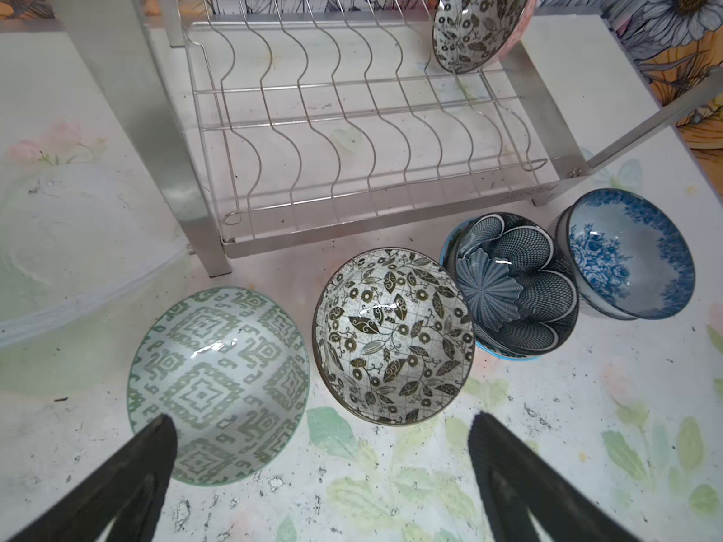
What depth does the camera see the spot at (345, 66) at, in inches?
Roughly 14.9 in.
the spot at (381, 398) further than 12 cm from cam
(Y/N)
Y.
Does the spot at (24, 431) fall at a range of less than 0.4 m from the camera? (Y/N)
Y.
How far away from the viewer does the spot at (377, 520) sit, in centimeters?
Roughly 25.6 cm.
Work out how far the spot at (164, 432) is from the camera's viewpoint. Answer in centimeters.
Roughly 8.1 cm.
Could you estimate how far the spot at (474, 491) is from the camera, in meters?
Roughly 0.285 m.
